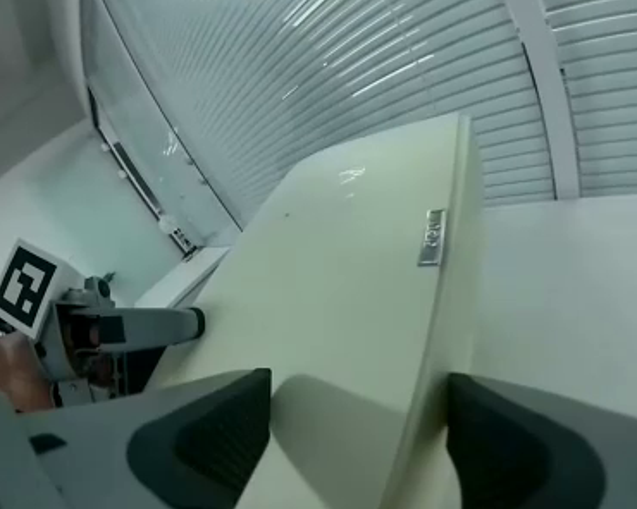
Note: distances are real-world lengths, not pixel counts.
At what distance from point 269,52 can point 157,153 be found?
41.33 inches

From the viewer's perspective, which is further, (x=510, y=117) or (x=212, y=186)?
(x=212, y=186)

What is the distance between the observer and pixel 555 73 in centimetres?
18.1

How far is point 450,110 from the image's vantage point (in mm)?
323

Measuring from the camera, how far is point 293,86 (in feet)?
1.55

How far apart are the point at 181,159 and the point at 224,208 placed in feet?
0.95

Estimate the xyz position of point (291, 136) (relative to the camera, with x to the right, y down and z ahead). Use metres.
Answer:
(-0.066, -0.270, 0.568)

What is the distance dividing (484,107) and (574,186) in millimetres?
165

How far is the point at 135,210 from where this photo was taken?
7.968 ft

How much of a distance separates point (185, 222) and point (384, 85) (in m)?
1.62

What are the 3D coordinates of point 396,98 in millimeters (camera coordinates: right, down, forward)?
(121, -251, 364)

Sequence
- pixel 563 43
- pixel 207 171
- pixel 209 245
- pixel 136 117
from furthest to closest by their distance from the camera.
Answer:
pixel 209 245 > pixel 136 117 > pixel 207 171 > pixel 563 43

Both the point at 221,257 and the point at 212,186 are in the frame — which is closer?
the point at 212,186

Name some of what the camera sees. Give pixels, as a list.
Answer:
- folder (352, 272)
- small label holder (434, 233)

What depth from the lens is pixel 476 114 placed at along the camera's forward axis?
0.30 metres

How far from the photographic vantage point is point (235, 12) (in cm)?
42.2

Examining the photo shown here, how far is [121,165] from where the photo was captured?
7.583 ft

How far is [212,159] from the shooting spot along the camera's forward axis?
870 mm
